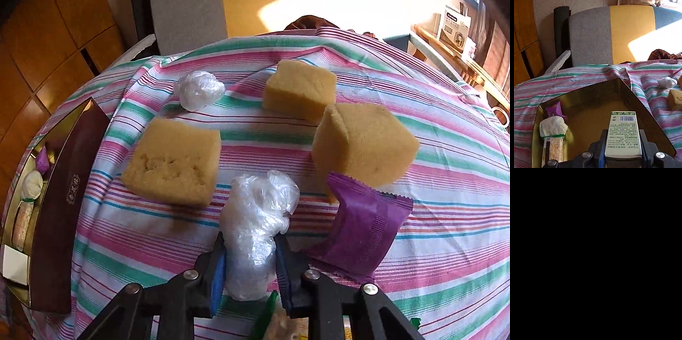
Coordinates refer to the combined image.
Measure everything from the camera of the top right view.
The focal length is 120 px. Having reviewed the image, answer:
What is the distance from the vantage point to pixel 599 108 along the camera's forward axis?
337 millimetres

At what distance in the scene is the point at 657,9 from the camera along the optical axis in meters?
0.783

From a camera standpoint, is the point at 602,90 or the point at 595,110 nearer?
the point at 595,110

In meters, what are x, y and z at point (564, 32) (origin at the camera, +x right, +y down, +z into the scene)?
(-0.345, -0.511, 1.036)

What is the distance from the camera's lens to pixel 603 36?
93.9 centimetres

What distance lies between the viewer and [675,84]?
1.059ft

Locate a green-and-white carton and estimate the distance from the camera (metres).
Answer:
[622,134], 0.097 metres

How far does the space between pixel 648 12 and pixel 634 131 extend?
3.453ft

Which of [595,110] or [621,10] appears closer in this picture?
[595,110]

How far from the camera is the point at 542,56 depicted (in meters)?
1.315

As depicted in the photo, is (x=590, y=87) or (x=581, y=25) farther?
(x=581, y=25)

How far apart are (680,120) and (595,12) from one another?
3.311ft

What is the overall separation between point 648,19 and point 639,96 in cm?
83.0

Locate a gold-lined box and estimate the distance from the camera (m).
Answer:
(589, 113), 0.329 m

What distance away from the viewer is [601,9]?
34.34 inches

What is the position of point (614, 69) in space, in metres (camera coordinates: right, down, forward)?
(0.068, -0.063, 0.487)

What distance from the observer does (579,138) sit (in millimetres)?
264

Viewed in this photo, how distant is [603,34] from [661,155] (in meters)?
0.992

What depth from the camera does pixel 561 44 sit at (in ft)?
3.525
